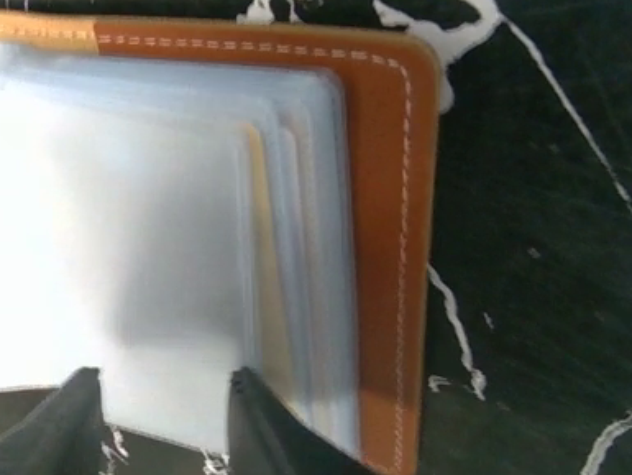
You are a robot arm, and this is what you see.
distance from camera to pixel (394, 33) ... 10.4 cm.
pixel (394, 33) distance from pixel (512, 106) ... 2.0 cm.
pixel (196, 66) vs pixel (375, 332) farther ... Pixel (375, 332).
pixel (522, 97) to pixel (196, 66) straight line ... 4.8 cm.
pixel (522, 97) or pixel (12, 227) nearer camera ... Pixel (522, 97).
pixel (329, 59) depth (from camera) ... 10.6 cm.
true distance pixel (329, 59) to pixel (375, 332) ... 5.2 cm.
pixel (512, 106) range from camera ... 10.9 cm.
